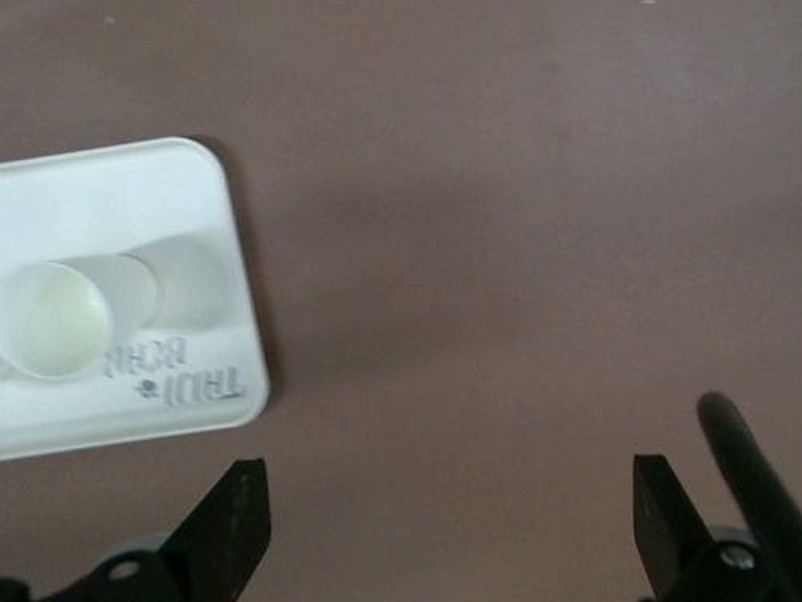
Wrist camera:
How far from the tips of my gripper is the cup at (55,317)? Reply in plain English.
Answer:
Straight-line range from the fingertips to the cup at (55,317): 37.9 cm.
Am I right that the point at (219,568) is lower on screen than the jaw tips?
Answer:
Yes.
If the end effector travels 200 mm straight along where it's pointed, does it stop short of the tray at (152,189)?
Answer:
Yes
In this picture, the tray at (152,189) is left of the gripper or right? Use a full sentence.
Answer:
To reach the tray at (152,189), the hand has to go left.
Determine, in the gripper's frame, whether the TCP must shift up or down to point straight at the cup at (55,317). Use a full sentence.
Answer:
To aim directly at the cup at (55,317), the end effector must shift, in its own frame, down.
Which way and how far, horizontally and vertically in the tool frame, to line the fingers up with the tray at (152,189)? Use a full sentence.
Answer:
In the gripper's own frame, pointing the fingers straight at the tray at (152,189) calls for a shift of 23.4 cm left and 6.2 cm up.
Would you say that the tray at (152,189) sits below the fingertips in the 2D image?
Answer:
No.
